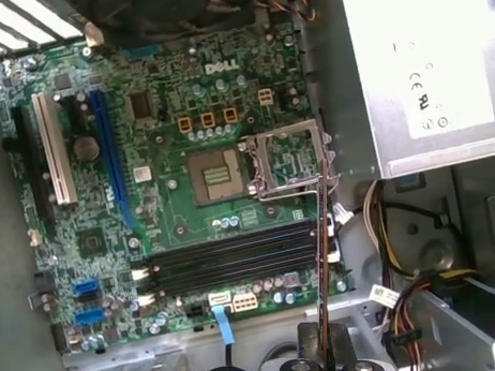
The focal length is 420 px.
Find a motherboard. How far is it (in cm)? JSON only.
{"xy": [167, 159], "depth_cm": 34.0}
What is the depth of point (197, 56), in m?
0.34
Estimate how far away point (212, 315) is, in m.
0.35
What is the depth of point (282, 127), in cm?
32.7
